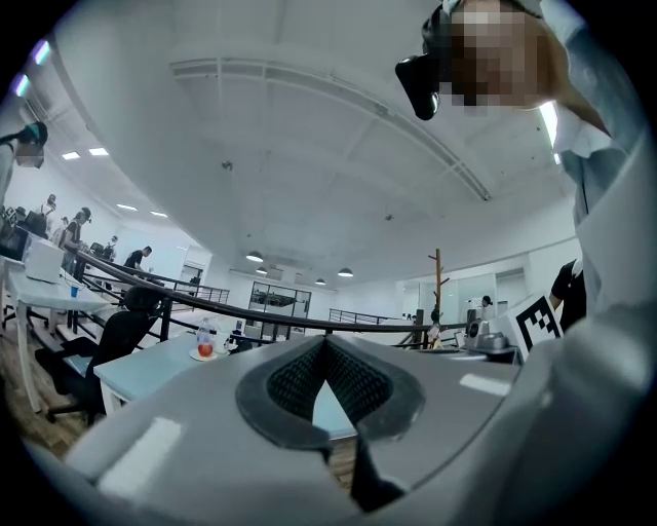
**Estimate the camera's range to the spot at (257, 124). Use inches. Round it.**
Looks like 78 inches.

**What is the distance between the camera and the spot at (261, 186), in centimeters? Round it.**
349 centimeters.

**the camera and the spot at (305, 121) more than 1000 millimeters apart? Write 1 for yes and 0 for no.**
1

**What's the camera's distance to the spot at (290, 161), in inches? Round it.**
Roughly 110 inches from the viewpoint.

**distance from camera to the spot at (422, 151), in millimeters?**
Close to 2085 millimeters.

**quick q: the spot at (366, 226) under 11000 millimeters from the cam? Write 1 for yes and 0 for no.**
1

